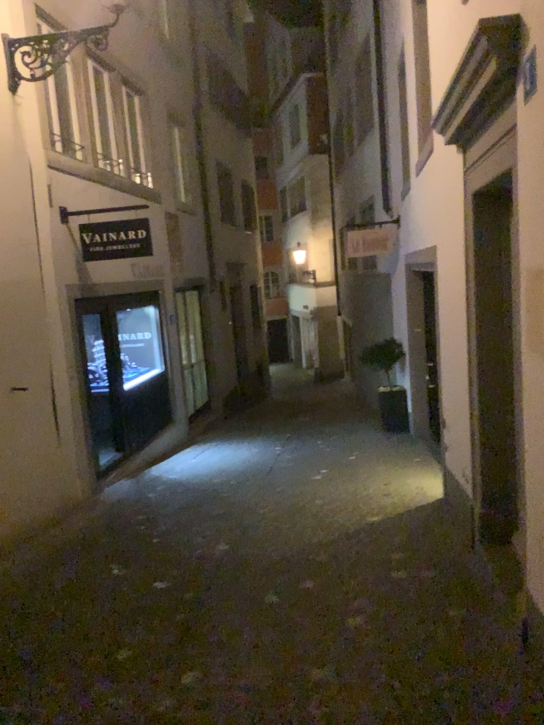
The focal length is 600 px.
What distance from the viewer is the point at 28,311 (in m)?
4.78

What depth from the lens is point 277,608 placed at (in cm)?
344

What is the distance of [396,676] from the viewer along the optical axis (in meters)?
2.66

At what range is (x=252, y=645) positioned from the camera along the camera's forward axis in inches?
120

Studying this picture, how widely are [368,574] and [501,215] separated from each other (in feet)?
7.87

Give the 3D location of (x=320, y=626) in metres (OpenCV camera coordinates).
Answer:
(0.26, 1.45, 3.19)

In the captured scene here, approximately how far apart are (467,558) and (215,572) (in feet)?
5.52

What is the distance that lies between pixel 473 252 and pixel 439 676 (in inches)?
97.3

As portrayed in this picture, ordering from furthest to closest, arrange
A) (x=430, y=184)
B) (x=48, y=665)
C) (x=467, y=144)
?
(x=430, y=184) → (x=467, y=144) → (x=48, y=665)

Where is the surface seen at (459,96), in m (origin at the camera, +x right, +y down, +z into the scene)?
(0.94, -1.28, 2.96)

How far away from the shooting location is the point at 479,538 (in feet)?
13.6

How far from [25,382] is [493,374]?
350cm

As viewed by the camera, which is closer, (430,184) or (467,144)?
(467,144)

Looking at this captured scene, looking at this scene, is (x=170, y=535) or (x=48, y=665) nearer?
(x=48, y=665)

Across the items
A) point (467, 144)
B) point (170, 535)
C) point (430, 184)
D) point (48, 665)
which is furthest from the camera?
point (170, 535)

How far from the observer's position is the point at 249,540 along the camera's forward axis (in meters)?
4.63

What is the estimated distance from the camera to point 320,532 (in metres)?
4.73

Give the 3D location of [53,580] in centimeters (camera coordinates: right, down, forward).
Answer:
(-141, 147, 388)

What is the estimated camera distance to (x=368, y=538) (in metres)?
4.50

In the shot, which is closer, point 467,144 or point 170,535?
point 467,144

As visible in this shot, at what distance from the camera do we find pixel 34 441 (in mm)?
4801

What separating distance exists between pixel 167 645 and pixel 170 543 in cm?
150

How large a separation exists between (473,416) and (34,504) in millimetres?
3411
